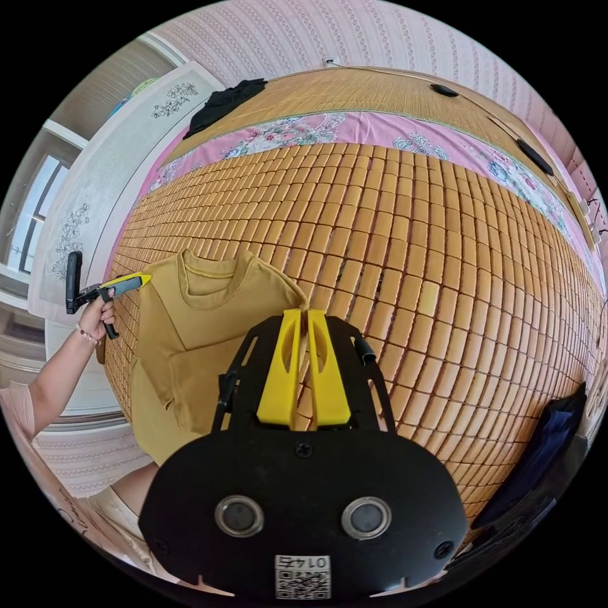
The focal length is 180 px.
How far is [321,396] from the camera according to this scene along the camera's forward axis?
0.065 meters

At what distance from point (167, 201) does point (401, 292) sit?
671 mm

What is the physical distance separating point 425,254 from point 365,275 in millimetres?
79

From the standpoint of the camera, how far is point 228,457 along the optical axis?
0.128 ft

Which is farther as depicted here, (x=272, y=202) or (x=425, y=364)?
(x=272, y=202)

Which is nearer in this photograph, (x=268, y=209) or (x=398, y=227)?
(x=398, y=227)

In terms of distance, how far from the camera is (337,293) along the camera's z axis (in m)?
0.198

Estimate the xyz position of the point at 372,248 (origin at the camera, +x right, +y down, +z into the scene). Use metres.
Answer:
(0.078, -0.070, 0.192)

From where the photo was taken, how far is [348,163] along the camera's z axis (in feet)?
0.730

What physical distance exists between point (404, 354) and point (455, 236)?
162 mm

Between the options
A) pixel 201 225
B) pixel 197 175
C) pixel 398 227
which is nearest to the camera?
pixel 398 227

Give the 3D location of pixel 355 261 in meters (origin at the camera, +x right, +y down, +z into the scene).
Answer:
(0.058, -0.054, 0.196)

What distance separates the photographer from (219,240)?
27.2 cm

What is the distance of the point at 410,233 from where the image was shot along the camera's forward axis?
0.182 metres

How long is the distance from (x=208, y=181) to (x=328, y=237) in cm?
37.1

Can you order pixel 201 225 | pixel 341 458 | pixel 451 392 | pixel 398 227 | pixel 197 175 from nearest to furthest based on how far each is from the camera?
pixel 341 458 < pixel 451 392 < pixel 398 227 < pixel 201 225 < pixel 197 175

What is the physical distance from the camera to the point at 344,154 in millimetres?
230

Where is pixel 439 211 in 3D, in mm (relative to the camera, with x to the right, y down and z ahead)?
(177, -129, 173)

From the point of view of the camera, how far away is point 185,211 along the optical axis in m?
0.336

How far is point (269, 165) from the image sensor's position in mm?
276

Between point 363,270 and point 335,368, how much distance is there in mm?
147

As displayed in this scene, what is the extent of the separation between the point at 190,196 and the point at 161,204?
8.04 inches

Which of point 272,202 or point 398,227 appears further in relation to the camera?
point 272,202
